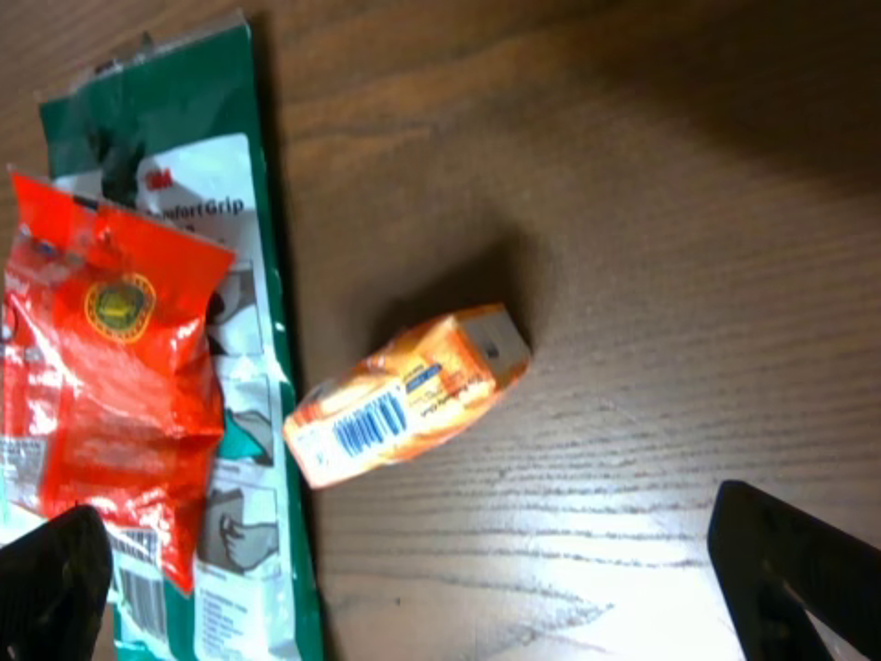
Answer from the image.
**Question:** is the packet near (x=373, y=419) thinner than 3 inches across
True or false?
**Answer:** True

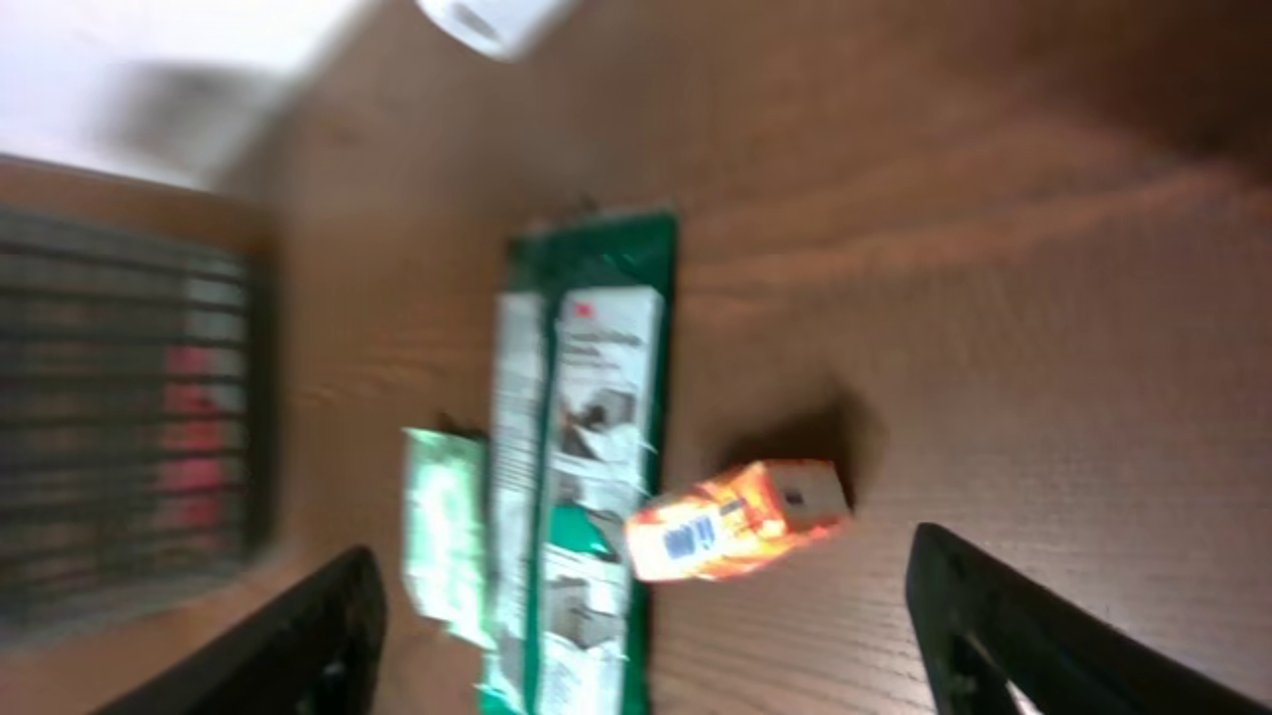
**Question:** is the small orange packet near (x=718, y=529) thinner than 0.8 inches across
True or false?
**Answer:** False

